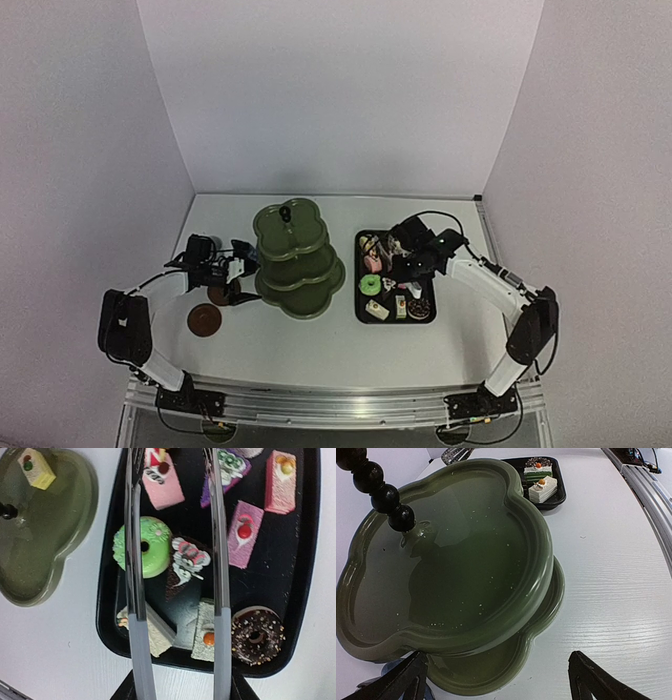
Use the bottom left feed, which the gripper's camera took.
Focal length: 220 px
side shift to align with the stand tier at (44, 535) = 20 cm to the left
fingers to the chocolate doughnut at (257, 635) forward along the tool axis = 12 cm
sideways move to the chocolate doughnut at (257, 635) = 9 cm to the right
